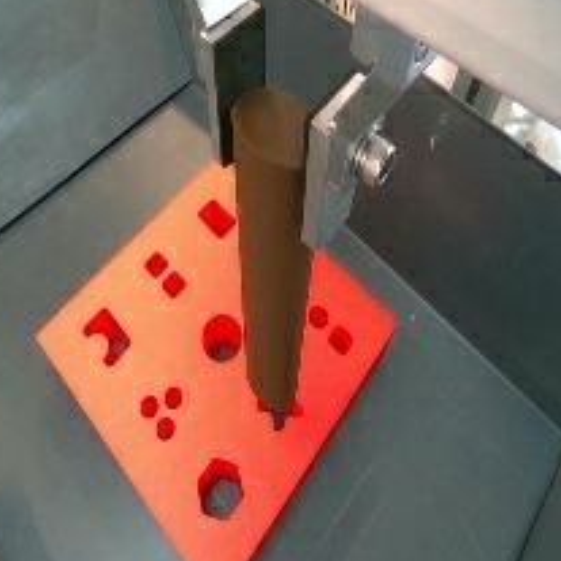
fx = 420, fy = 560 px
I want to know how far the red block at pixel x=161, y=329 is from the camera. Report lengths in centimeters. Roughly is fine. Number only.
37

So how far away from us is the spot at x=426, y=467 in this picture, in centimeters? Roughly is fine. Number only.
39

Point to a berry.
no berry in this image

